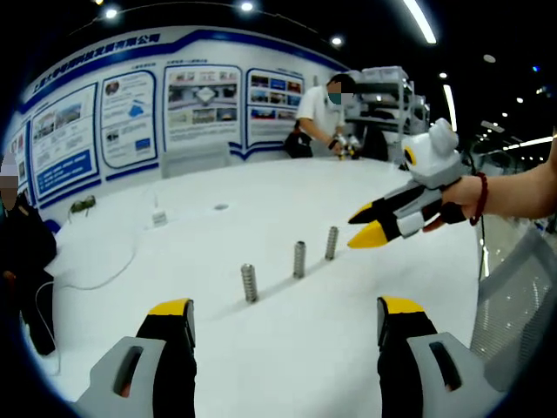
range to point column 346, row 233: 36.7cm
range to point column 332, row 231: 27.2cm
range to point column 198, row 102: 166.6cm
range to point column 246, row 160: 234.6cm
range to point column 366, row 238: 21.4cm
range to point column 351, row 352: 14.4cm
